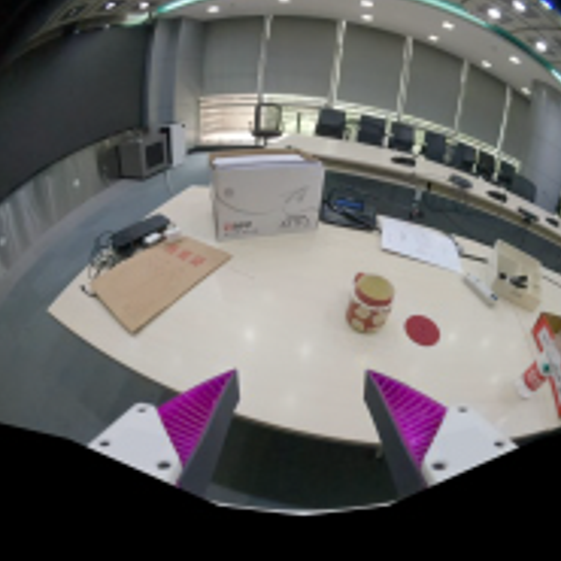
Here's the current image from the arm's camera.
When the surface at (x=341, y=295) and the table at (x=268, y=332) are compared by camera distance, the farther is the surface at (x=341, y=295).
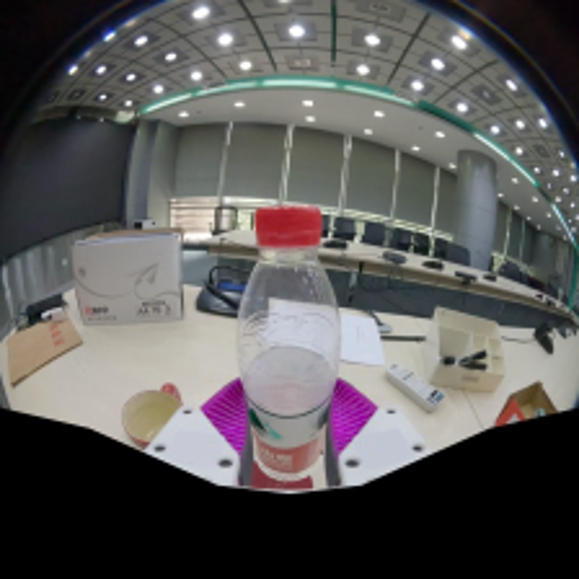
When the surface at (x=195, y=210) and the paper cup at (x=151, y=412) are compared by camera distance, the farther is the surface at (x=195, y=210).
